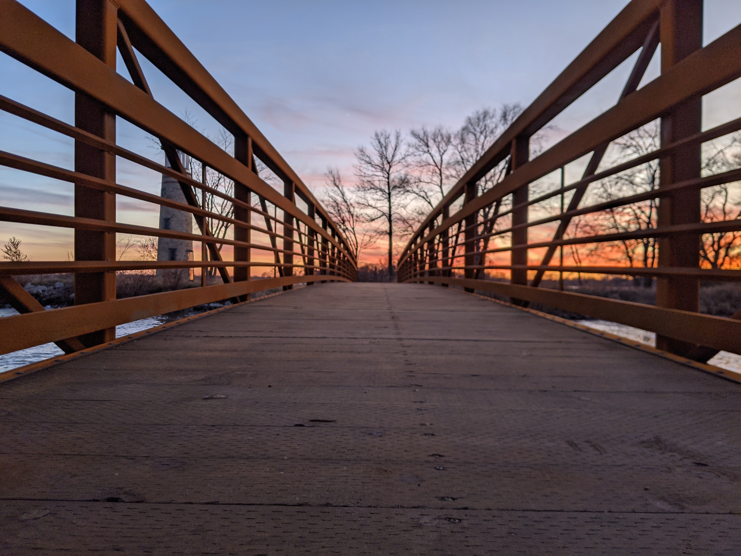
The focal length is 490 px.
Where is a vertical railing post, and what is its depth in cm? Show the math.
Pixel: (519, 214)
Opposite edges: (517, 303), (520, 135)
Size in the image = √((520 − 517)² + (303 − 135)²) = 168 px
Real size ≈ 126.5 cm
Depth = focal length × real size / size in the image = 490 × 126.5 / 168 = 369.0 cm
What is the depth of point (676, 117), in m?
2.125
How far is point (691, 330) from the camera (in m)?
2.012
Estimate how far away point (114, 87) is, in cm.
215.1
